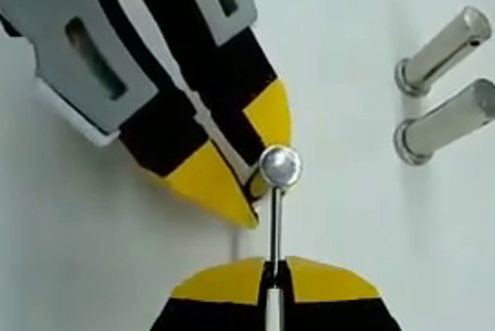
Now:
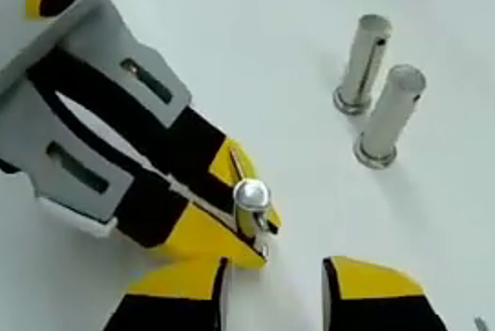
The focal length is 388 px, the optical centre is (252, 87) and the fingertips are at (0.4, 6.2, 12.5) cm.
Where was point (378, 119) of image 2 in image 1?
[435, 119]
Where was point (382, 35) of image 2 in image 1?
[479, 37]
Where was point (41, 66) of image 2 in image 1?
out of view
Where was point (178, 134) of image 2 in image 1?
[226, 56]
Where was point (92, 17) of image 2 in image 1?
out of view
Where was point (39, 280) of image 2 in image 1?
[11, 164]
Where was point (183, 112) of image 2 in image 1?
[241, 33]
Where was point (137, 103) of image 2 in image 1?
[195, 4]
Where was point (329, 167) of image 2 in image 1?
[366, 141]
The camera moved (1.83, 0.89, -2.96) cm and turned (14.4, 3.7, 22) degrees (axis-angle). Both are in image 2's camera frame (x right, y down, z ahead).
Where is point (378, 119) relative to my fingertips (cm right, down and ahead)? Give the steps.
Same point in image 1: (435, 119)
Lens distortion: too large to triangulate
Estimated depth ≈ 19.9 cm
Right of the camera ≈ 6.7 cm
Down from the camera ≈ 1.7 cm
Offset = (right, down, depth) − fingertips = (6.7, 1.7, 19.9) − (0.4, 6.2, 12.5) = (6.3, -4.5, 7.4) cm
If I closed now, would that point be between the fingertips? no
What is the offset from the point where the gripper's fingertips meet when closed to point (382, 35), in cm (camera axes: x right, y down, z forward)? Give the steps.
Same point in image 1: (479, 37)
Lens distortion: too large to triangulate
Estimated depth ≈ 20.1 cm
Right of the camera ≈ 7.0 cm
Down from the camera ≈ -2.8 cm
Offset = (right, down, depth) − fingertips = (7.0, -2.8, 20.1) − (0.4, 6.2, 12.5) = (6.6, -9.0, 7.6) cm
If I closed now, would that point be between the fingertips? no
